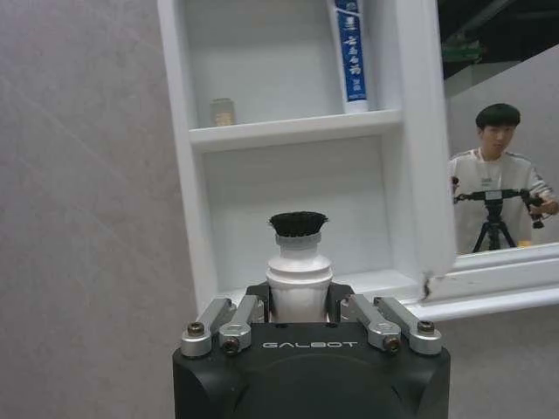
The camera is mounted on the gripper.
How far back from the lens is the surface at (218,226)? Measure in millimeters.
Roughly 508 mm.
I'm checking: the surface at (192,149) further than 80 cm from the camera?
No.
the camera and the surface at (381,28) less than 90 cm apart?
Yes.
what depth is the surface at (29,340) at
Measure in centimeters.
Roughly 51.3 cm.
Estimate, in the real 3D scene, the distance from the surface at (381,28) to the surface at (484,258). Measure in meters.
Roughly 0.315 m.
